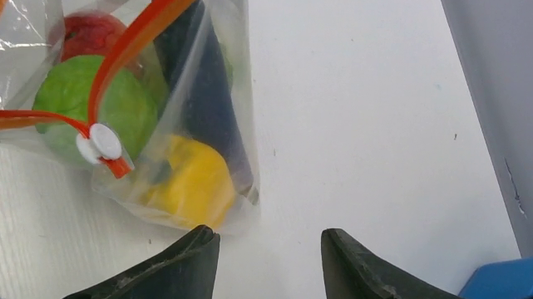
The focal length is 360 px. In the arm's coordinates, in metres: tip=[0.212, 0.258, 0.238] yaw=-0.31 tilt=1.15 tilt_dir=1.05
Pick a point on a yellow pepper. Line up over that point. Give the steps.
Yellow pepper: at (195, 193)
Going straight down, the gripper lands at: (173, 253)
Error right in the picture ≈ -0.005 m, after correcting for the viewing angle (in raw pixels, the point is right of the landing spot)
Error up in the picture ≈ 0.038 m
Picture right, in the arm's axes = (cos(yaw), sin(yaw)) = (cos(-0.31), sin(-0.31)) = (0.952, -0.305)
Picture up, in the arm's axes = (-sin(yaw), cos(yaw)) = (0.305, 0.952)
Move = error right * picture right + error up * picture up = -0.005 * (0.952, -0.305) + 0.038 * (0.305, 0.952) = (0.007, 0.038) m
New position = tip + move = (0.212, 0.258) + (0.007, 0.038) = (0.219, 0.296) m
Distance to move = sqrt(0.007^2 + 0.038^2) = 0.039 m
Lined up before moving (within 0.02 m)? 0.039 >= 0.02, so no
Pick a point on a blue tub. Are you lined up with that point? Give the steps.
Blue tub: at (506, 281)
Going straight down, the gripper lands at: (173, 253)
Error right in the picture ≈ 0.404 m
Error up in the picture ≈ -0.027 m
Picture right, in the arm's axes = (cos(yaw), sin(yaw)) = (cos(-0.31), sin(-0.31)) = (0.952, -0.305)
Picture up, in the arm's axes = (-sin(yaw), cos(yaw)) = (0.305, 0.952)
Move = error right * picture right + error up * picture up = 0.404 * (0.952, -0.305) + (-0.027) * (0.305, 0.952) = (0.376, -0.149) m
New position = tip + move = (0.212, 0.258) + (0.376, -0.149) = (0.588, 0.109) m
Distance to move = sqrt(0.376^2 + (-0.149)^2) = 0.404 m
Lined up (within 0.02 m)? 0.404 >= 0.02, so no
